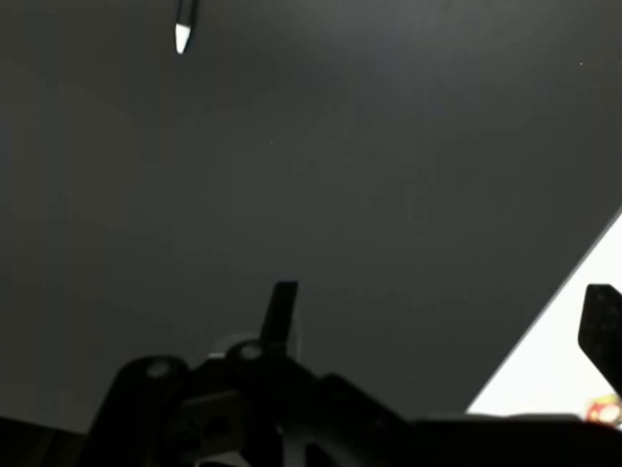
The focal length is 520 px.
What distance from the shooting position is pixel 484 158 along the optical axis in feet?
1.52

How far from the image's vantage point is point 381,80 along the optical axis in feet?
1.40

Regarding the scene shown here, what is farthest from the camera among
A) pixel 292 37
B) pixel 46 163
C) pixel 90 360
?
pixel 90 360

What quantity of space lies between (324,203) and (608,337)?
348 millimetres

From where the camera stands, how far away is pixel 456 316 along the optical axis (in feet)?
1.79

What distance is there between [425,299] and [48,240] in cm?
35.7

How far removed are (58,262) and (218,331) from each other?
0.16 metres

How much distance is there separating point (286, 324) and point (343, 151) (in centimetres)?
33.8

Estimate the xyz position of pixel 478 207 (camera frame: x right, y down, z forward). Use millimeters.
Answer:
(159, -25, 487)

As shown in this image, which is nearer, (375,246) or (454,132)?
(454,132)

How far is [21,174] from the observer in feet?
1.46

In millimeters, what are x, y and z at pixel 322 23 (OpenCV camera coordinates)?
(9, -161, 405)

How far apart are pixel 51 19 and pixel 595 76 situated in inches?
17.03

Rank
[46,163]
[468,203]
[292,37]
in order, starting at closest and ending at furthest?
1. [292,37]
2. [46,163]
3. [468,203]

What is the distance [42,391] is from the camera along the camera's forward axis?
1.830 feet

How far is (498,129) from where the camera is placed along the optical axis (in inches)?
17.84

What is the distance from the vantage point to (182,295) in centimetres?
51.2

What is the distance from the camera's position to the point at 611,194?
48.9 centimetres

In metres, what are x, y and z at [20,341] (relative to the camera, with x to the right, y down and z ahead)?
(-0.279, 0.104, 0.525)

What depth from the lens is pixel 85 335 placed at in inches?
20.78

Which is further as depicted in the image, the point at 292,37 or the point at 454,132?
the point at 454,132

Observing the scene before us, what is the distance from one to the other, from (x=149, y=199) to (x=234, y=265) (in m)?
0.10

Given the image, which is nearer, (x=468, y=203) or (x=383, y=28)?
(x=383, y=28)
